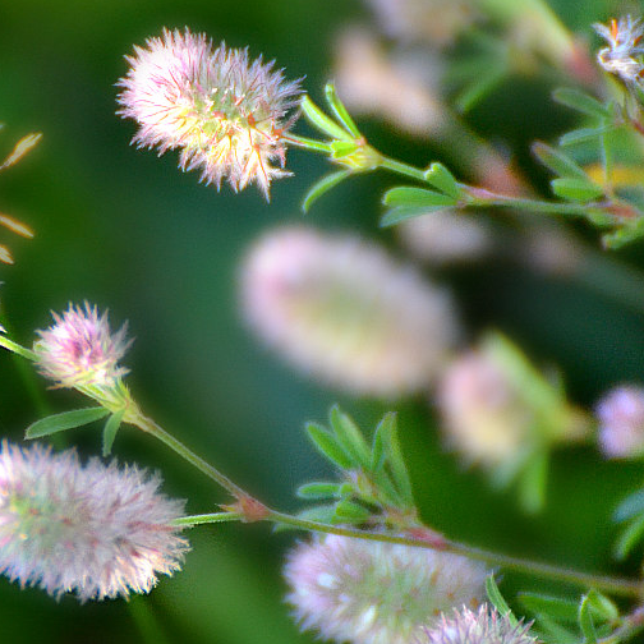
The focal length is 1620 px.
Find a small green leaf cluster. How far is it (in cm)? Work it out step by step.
Position in the image: (360, 474)
Endpoints: (329, 410), (392, 527)
Size in pixels = √((392 − 329)² + (527 − 410)²) = 133 px
True size ≈ 1.1 cm
Depth = focal length × true size / size in pixels = 1620 × 1.1 / 133 = 13.4 cm
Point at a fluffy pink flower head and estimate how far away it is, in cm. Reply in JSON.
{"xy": [64, 523], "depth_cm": 11.8}
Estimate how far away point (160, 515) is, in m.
0.120
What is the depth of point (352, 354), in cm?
19.0
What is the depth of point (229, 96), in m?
0.121
